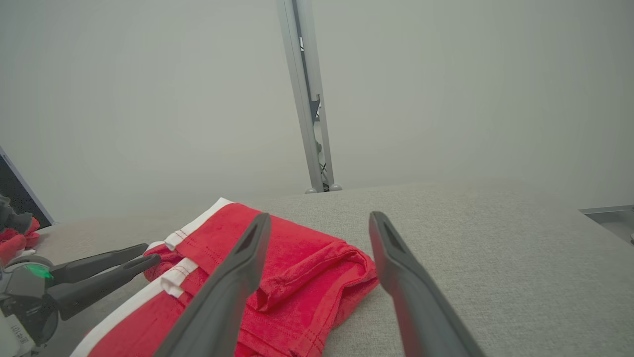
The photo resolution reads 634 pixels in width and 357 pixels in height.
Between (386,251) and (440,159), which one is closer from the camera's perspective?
(386,251)

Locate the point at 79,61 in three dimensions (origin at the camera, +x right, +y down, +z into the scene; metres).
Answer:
(-0.620, -0.305, 0.607)

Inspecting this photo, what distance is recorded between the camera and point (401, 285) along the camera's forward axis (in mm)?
73

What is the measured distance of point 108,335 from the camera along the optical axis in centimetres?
15.3

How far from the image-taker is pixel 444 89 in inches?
23.55

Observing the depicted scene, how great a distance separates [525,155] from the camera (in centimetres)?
64.7

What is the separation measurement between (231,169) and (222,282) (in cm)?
69.6

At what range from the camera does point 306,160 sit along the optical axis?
0.711 metres

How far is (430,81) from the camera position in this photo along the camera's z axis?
1.947 ft

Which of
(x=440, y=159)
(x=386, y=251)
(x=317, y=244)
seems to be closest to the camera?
(x=386, y=251)

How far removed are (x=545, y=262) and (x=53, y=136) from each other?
1128 millimetres

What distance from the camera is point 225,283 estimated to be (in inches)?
2.75

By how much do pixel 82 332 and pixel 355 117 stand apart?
626 mm

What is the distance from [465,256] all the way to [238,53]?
0.622m

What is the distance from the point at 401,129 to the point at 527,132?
1.055ft

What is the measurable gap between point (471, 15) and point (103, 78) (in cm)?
91.6

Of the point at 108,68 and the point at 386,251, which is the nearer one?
the point at 386,251

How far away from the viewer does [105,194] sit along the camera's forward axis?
2.545 ft

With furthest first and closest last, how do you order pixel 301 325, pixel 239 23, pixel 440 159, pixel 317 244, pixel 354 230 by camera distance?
pixel 440 159 > pixel 239 23 > pixel 354 230 > pixel 317 244 > pixel 301 325

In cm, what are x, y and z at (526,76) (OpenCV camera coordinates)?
(50.0, -24.2, 56.2)

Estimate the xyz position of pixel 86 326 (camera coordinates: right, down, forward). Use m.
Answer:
(-0.229, 0.148, 0.231)

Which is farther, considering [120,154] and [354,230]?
[120,154]

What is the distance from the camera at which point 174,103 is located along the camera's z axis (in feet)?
2.134
